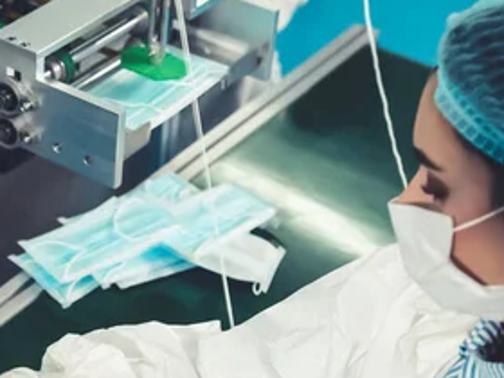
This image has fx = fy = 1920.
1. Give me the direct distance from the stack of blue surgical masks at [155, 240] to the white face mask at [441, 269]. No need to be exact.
51 cm
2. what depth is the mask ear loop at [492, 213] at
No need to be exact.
145 cm
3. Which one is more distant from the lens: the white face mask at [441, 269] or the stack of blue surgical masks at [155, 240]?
The stack of blue surgical masks
